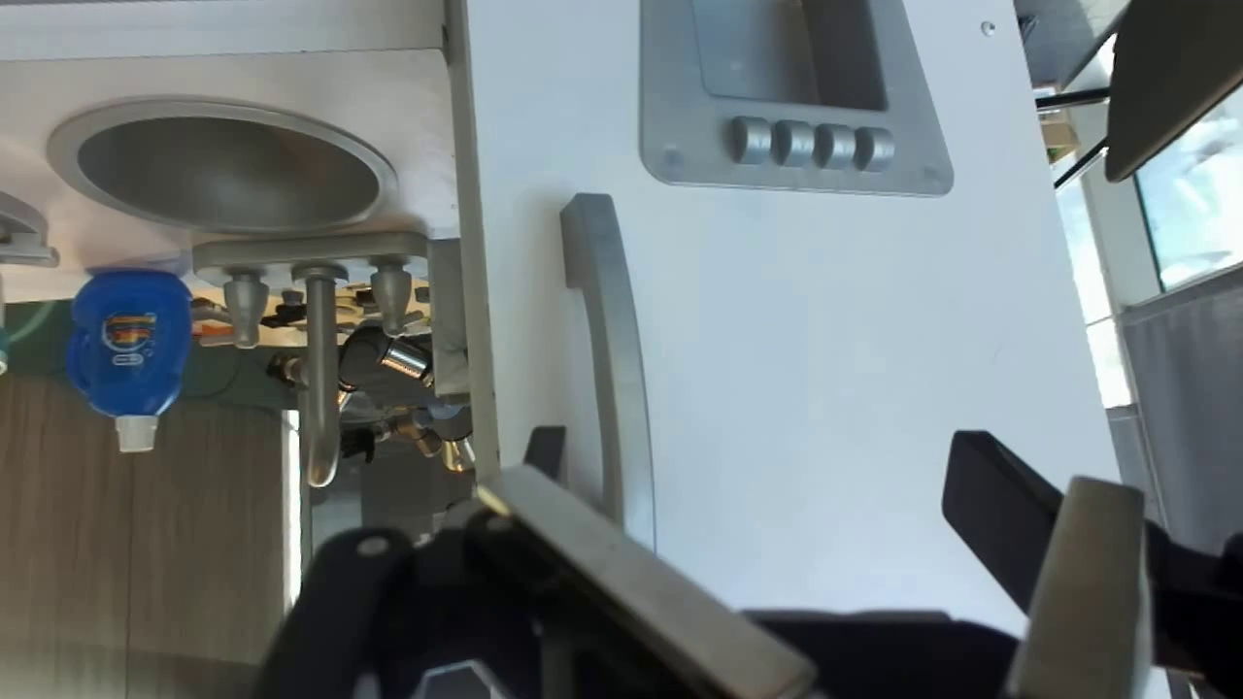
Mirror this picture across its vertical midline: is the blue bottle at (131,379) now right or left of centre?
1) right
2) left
1) right
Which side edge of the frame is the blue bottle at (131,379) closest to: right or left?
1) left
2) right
1) left
